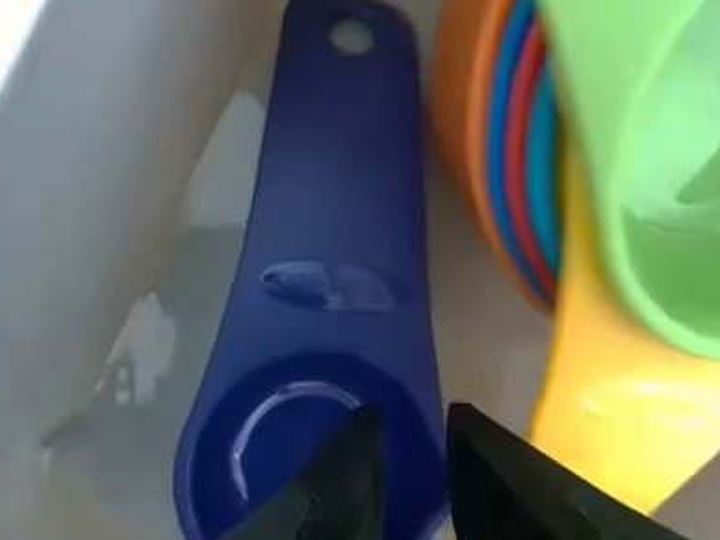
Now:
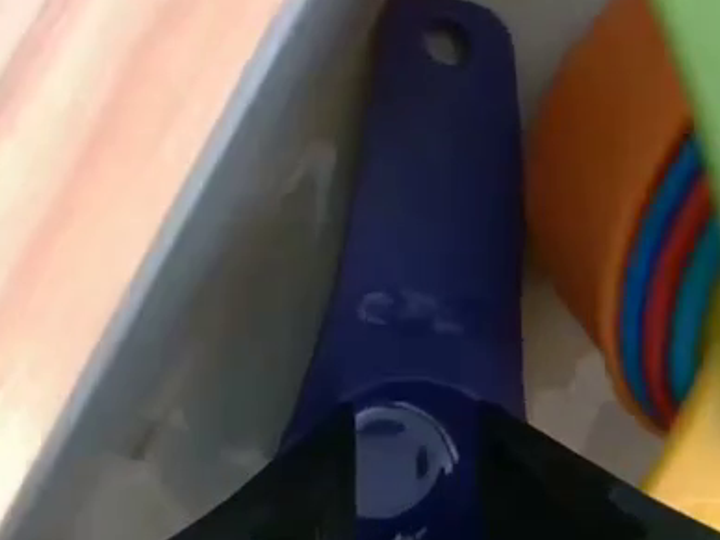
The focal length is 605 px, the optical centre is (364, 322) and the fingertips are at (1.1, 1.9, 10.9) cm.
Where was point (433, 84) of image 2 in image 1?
[338, 73]
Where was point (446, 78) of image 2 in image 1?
[350, 67]
